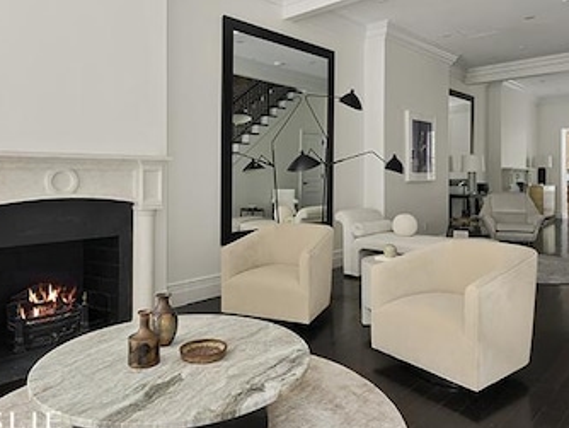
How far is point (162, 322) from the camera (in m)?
2.174
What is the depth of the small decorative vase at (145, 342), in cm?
195.2
